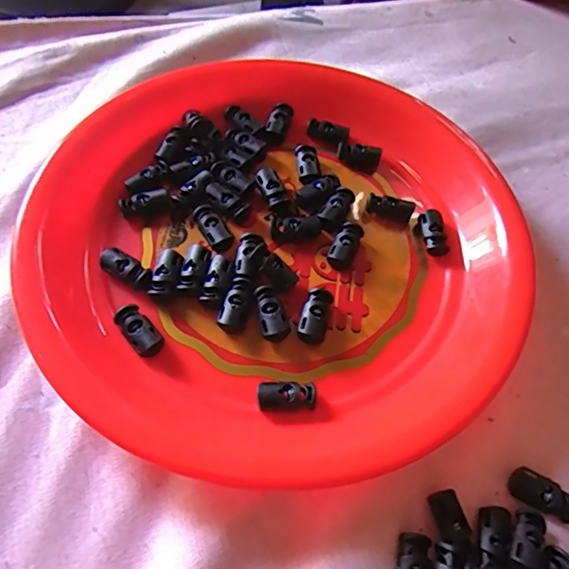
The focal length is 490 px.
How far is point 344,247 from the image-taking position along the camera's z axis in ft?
0.886

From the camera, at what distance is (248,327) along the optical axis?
24.8 centimetres

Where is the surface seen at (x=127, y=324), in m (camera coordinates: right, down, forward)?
(-0.077, 0.020, 0.241)

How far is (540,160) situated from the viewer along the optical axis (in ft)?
1.100

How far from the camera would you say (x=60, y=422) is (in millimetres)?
225

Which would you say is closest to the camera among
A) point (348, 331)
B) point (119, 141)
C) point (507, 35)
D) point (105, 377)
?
point (105, 377)

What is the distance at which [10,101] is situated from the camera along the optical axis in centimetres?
31.8

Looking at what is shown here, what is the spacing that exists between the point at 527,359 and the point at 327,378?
0.362 feet

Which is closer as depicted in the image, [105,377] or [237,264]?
[105,377]

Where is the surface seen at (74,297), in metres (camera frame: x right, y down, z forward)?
(-0.104, 0.006, 0.245)

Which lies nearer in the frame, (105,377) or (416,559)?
(416,559)

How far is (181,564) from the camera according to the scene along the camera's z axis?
197 mm

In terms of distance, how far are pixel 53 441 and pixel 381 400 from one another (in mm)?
150

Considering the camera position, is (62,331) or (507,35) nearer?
(62,331)

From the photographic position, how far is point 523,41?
0.401 m

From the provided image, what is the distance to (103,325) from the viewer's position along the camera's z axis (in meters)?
0.241

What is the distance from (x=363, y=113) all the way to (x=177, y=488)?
0.246 meters

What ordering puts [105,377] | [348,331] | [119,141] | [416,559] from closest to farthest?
1. [416,559]
2. [105,377]
3. [348,331]
4. [119,141]

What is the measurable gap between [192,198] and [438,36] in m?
0.254

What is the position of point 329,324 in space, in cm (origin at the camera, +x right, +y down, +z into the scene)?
(2.3, 2.1, 25.3)

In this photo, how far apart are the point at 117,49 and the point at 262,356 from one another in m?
0.253

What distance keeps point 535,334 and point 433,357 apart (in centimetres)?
6.7

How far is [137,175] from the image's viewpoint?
0.289 metres
